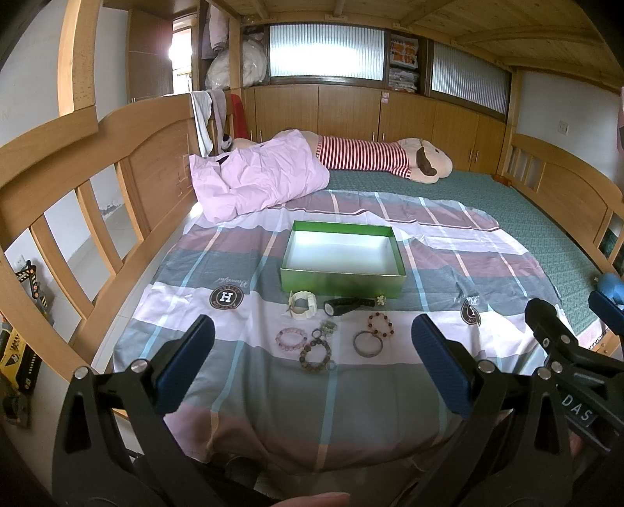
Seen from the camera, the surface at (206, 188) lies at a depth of 75.7 cm.
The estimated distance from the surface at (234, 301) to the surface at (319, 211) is 47.1 cm.
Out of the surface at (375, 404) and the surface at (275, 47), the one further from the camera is the surface at (275, 47).
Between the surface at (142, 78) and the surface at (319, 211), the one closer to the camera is the surface at (319, 211).
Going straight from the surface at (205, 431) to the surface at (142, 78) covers 262.5 cm.
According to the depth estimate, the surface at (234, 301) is 51.5 cm from the camera.
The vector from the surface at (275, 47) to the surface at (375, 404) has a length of 170.0 cm.
